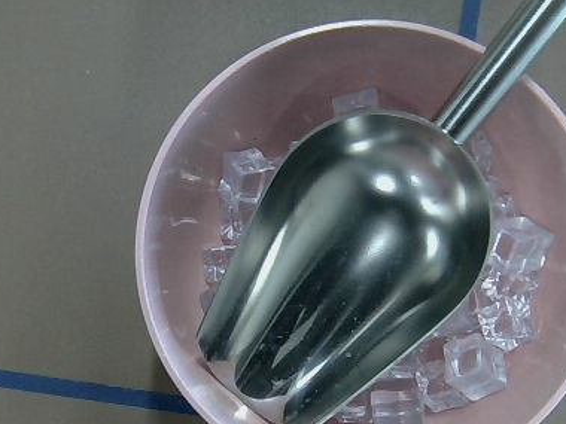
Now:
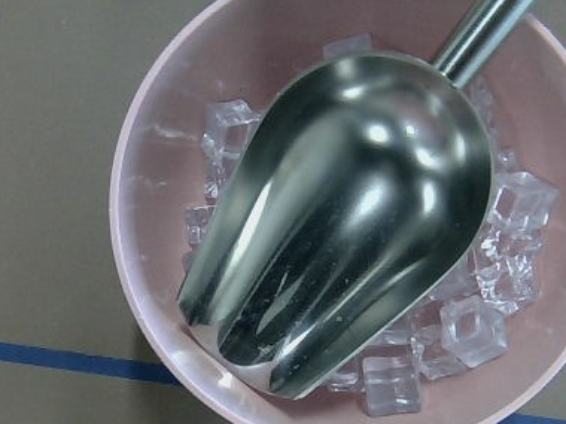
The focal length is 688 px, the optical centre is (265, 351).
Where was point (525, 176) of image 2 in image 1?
[522, 221]
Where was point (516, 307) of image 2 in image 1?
[515, 344]
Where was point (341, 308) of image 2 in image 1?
[351, 345]
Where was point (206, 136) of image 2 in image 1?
[223, 181]
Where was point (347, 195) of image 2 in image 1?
[356, 239]
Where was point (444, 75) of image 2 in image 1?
[446, 132]
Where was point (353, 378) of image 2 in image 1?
[362, 411]
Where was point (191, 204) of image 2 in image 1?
[208, 245]
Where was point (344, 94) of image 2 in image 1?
[354, 147]
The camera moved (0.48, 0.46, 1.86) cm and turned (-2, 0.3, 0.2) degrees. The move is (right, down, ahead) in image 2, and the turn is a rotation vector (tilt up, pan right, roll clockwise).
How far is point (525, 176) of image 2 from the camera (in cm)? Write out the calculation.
Same point in image 1: (522, 221)
Lens distortion: small
With the camera's turn undone = (522, 221) rotated by (2, -0.3, -0.2) degrees = (519, 195)
Shift in y = 195 − 176 = 19 px
Pixels from centre = 195 − 351 = -156 px
Depth = (focal length × move down − pixels from centre × move ahead) ÷ shift = (688 × 0.46 − (-156) × 1.86) ÷ 19 = (316.48 − (-290.16)) ÷ 19 = 606.64 ÷ 19 = 31.9 cm
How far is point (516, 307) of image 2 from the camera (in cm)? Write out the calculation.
Same point in image 1: (515, 344)
Lens distortion: small
With the camera's turn undone = (515, 344) rotated by (2, -0.3, -0.2) degrees = (511, 319)
Shift in y = 319 − 307 = 12 px
Pixels from centre = 319 − 351 = -32 px
Depth = (focal length × move down − pixels from centre × move ahead) ÷ shift = (688 × 0.46 − (-32) × 1.86) ÷ 12 = (316.48 − (-59.52)) ÷ 12 = 376 ÷ 12 = 31.3 cm
